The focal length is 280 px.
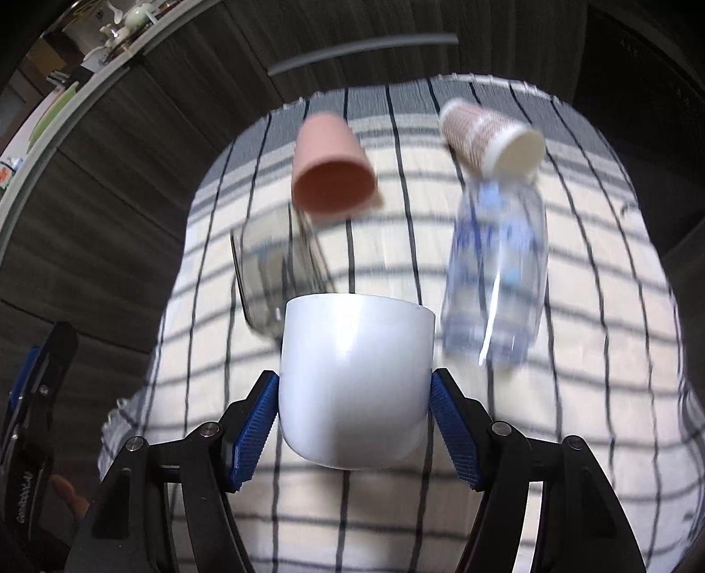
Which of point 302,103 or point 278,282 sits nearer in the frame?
point 278,282

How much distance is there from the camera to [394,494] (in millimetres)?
157

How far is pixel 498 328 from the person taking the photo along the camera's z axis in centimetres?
13.3

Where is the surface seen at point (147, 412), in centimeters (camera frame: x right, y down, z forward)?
(-23.3, 13.7, 22.3)

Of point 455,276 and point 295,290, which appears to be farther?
point 295,290

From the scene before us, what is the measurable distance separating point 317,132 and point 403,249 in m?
0.135

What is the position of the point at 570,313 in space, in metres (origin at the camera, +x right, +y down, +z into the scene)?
(0.175, 0.019, 0.170)

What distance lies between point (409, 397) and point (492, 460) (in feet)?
0.127

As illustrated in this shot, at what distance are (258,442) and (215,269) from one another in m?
0.248

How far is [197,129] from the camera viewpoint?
84.9cm

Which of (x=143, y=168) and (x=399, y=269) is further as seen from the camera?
(x=143, y=168)

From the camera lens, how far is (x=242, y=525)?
6.56 inches

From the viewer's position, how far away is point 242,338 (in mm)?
240

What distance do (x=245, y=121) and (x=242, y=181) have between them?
2.514ft

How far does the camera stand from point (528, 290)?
0.435ft

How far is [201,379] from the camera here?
0.774ft

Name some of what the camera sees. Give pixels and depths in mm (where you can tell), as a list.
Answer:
- white cup (354,381): 86 mm
- checked cloth (578,398): 144 mm
- houndstooth paper cup (489,134): 180 mm
- square glass (273,282)
- clear plastic bottle (498,273)
- pink cup (332,170): 241 mm

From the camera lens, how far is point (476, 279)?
146 mm
